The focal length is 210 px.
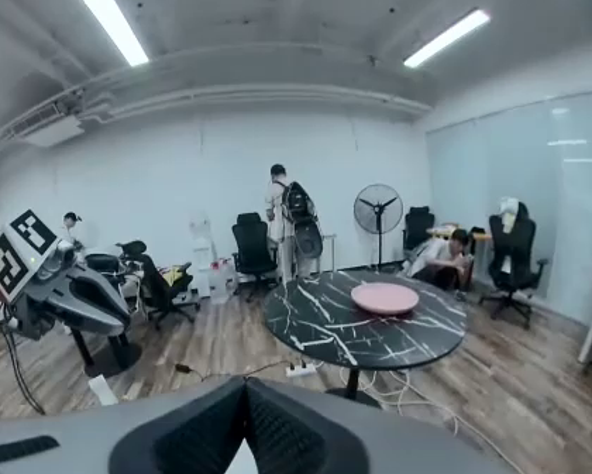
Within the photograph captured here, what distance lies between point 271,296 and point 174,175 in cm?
270.1

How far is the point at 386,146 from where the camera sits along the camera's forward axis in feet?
11.80

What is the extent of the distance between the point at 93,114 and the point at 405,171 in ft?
15.70

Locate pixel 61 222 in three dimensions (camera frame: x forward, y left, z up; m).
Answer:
(2.170, 3.622, 0.436)

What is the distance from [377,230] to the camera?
3457 mm

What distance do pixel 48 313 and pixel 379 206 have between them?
363.1 cm

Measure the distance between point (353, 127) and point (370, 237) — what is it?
5.879 feet

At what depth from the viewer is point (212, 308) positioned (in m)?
2.37

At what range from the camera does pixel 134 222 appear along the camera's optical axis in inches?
101.21

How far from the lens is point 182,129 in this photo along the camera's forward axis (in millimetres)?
2751

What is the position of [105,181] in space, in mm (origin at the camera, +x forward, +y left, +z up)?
(2415, 2752, 977)

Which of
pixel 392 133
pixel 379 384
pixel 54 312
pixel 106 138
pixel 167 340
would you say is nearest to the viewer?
pixel 54 312

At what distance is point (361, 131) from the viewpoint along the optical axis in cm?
348.6

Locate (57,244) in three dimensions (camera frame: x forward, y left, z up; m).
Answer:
(0.162, 0.284, 0.005)

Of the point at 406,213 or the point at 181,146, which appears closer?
the point at 181,146

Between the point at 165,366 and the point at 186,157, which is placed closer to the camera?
the point at 165,366

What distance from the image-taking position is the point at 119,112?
6.748 ft

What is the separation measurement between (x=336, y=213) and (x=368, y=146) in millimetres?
1274

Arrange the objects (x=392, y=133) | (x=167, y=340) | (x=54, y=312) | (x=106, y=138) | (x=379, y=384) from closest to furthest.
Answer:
(x=54, y=312) → (x=379, y=384) → (x=167, y=340) → (x=106, y=138) → (x=392, y=133)

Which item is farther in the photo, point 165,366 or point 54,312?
point 165,366

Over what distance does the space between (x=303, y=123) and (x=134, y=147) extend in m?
2.55

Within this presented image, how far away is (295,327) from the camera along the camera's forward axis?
0.65m

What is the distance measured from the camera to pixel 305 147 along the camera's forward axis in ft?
10.68
